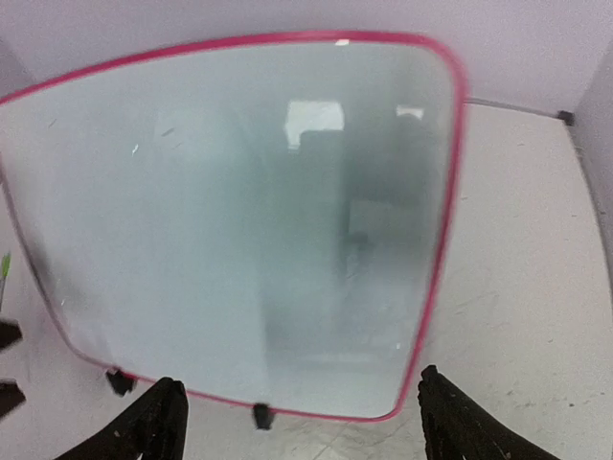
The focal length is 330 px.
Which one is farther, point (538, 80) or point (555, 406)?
point (538, 80)

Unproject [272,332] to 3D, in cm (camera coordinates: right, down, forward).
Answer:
(-1.7, 6.6, 21.0)

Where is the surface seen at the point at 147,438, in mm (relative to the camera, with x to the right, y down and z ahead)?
(-41, 56, 71)

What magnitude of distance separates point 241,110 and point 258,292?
10.6 centimetres

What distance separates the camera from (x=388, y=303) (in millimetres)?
183

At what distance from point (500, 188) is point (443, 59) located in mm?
304

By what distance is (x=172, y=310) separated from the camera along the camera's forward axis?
0.22 meters

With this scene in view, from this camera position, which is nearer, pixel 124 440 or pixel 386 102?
pixel 124 440

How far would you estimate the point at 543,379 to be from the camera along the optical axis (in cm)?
25.1

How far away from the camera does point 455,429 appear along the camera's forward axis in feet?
0.23

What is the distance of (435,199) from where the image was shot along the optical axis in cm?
15.1

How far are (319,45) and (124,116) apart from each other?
4.39 inches

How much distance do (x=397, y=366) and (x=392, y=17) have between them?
0.43 meters

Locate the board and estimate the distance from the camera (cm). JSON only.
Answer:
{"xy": [220, 220], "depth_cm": 17.8}

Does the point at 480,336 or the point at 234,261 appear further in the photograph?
the point at 480,336

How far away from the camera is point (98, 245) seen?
206mm

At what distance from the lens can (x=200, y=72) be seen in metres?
0.14

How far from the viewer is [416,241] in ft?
0.53
